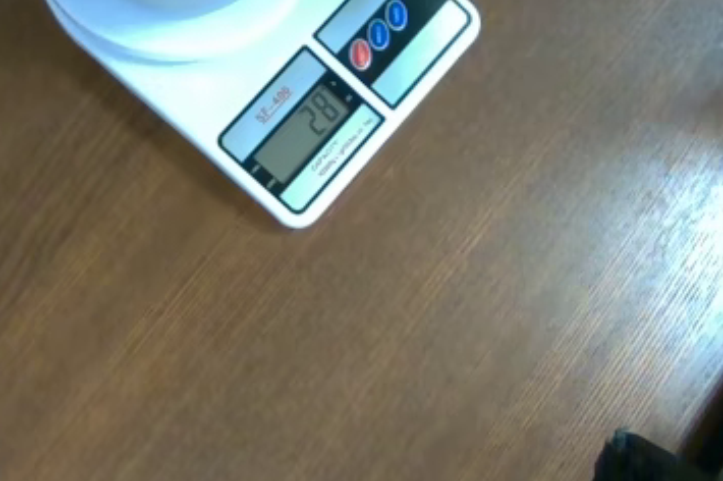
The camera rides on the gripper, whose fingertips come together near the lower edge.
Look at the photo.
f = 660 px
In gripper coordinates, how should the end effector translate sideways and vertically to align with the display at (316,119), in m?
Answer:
Move 0.010m right and 0.024m down.
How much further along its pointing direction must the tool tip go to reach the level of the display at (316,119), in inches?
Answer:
Around 9.9in to go.
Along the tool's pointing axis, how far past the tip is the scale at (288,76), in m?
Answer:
0.260m from the fingertips.
